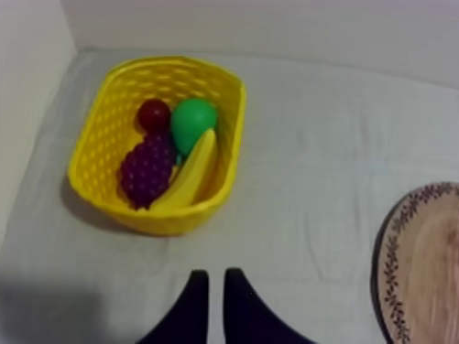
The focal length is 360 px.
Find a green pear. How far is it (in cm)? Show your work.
Location: (193, 120)
Endpoints: (173, 139), (210, 101)
Span in pixels = √((210 − 173)² + (139 − 101)²) = 53 px
Actual span ≈ 7.2 cm
Distance from the camera = focal length × actual span / span in pixels = 360 × 7.2 / 53 = 48.9 cm
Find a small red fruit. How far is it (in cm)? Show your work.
Location: (154, 114)
Endpoints: (136, 115), (169, 115)
Span in pixels = 169 − 136 = 33 px
Actual span ≈ 4.8 cm
Distance from the camera = focal length × actual span / span in pixels = 360 × 4.8 / 33 = 52.4 cm
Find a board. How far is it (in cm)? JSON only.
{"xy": [450, 266], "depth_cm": 41.2}
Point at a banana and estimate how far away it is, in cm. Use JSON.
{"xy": [193, 174], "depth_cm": 44.2}
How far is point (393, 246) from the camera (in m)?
0.425
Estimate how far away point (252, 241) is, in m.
0.450
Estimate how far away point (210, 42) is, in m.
0.605
